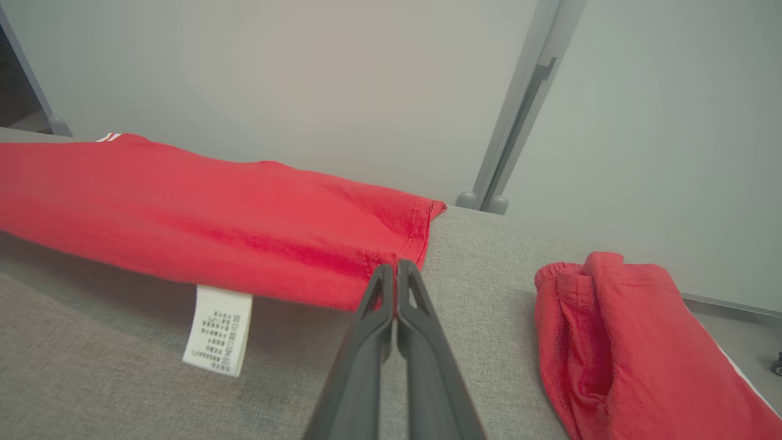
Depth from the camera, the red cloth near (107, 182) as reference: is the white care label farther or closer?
closer
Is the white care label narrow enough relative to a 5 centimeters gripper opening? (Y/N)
Y
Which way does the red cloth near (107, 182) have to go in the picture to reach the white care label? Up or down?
down
